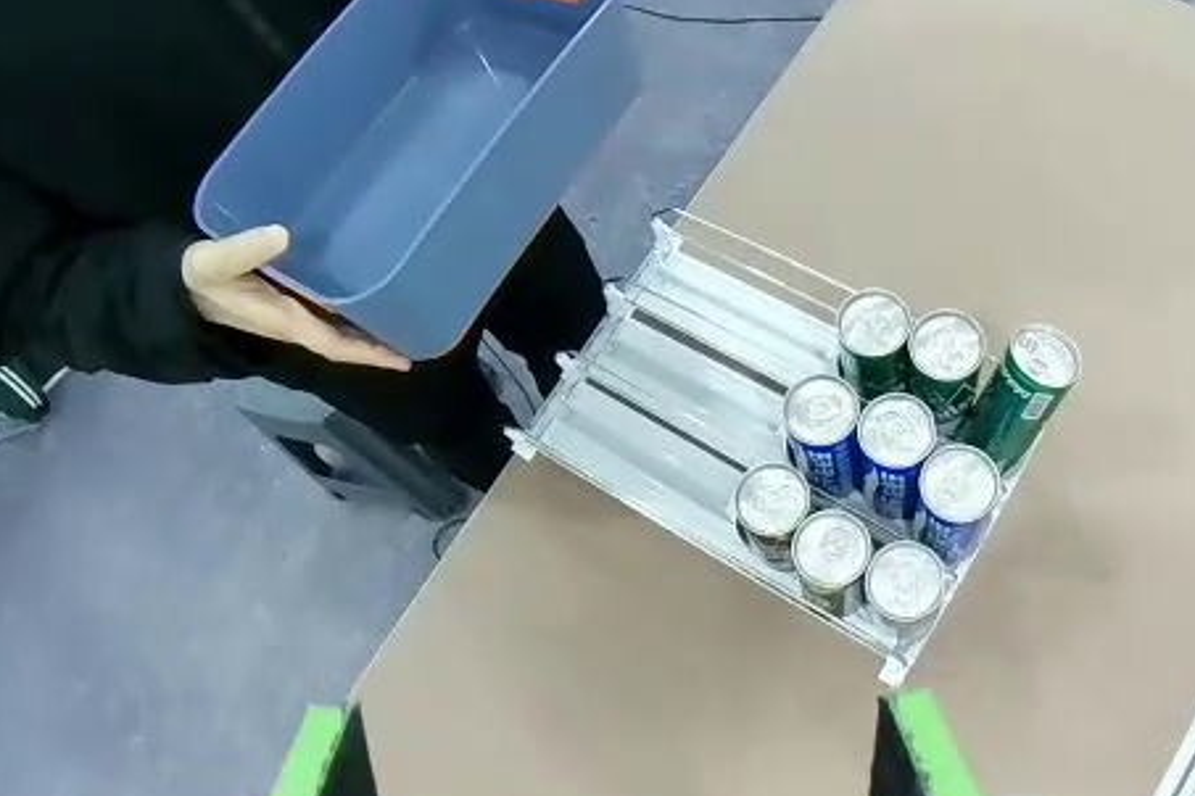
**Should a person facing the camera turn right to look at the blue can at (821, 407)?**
no

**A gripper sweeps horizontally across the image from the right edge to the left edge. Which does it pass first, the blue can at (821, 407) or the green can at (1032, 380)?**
the green can

